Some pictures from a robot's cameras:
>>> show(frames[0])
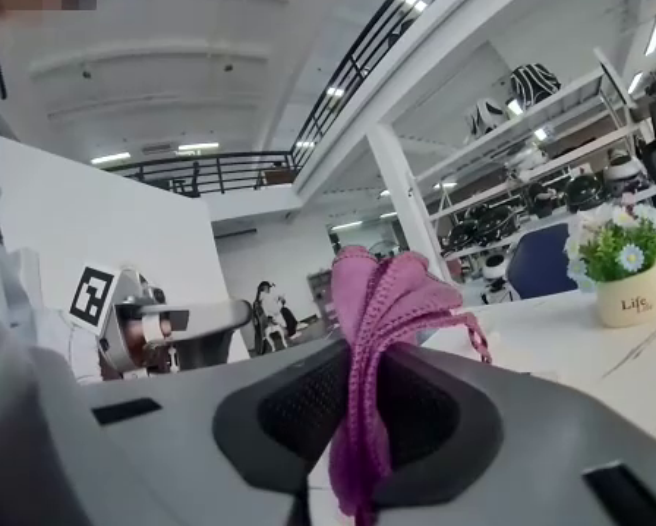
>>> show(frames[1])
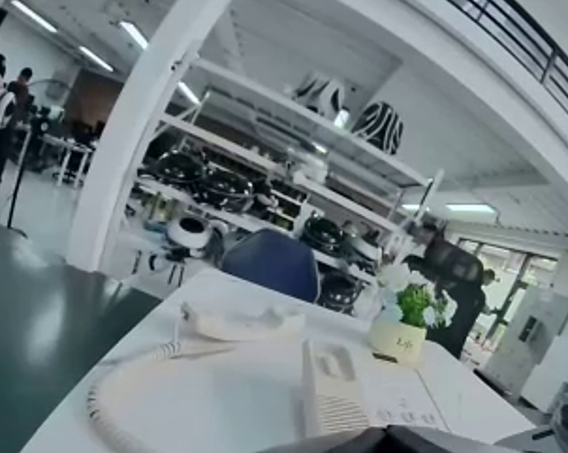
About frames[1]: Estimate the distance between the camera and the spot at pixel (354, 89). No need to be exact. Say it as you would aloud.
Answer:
eleven feet
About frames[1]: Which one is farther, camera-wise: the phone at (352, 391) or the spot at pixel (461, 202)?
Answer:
the spot at pixel (461, 202)
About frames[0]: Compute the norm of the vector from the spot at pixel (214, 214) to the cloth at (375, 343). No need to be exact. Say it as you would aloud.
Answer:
thirteen feet
